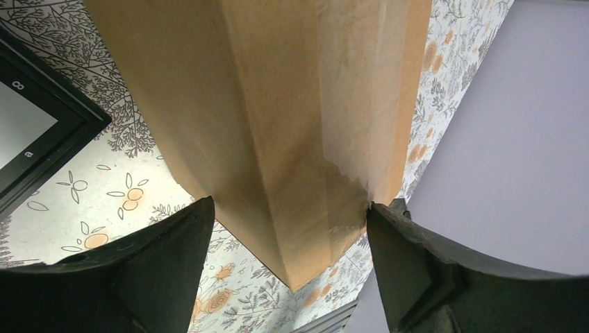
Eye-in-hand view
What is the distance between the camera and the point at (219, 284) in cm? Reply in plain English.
I'd estimate 29.6cm.
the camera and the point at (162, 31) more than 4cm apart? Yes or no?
yes
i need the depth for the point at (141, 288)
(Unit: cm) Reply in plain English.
Somewhere near 7.5cm.
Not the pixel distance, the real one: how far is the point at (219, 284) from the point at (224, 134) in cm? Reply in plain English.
Best guess: 24.6cm.
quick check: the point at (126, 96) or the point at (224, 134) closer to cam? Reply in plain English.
The point at (224, 134), I think.
